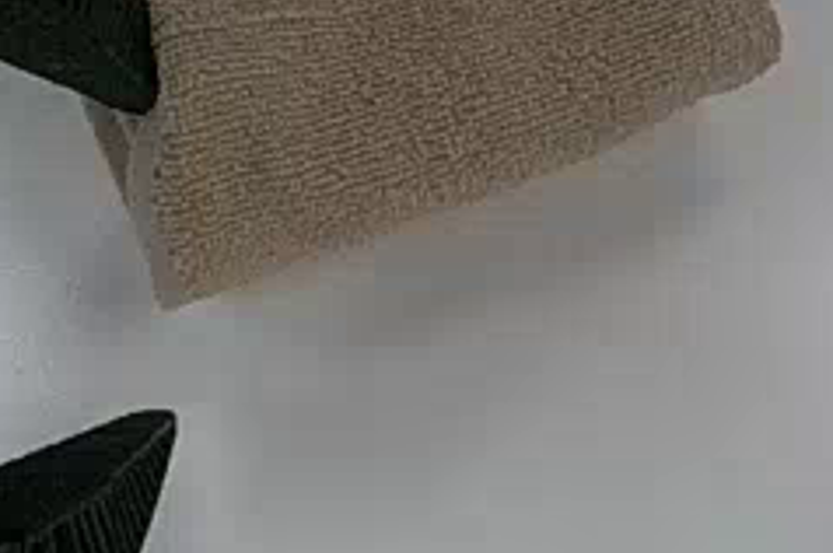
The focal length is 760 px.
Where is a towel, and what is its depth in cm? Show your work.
Position in the image: (446, 8)
Edge pixels: (164, 74), (776, 61)
Size in the image = √((776 - 164)² + (74 - 61)²) = 612 px
Physical size ≈ 15.5 cm
Distance = focal length · physical size / size in the image = 760 · 15.5 / 612 = 19.2 cm
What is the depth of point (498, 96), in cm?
21.3
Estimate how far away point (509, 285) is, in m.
0.226
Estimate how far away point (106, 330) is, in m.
0.208
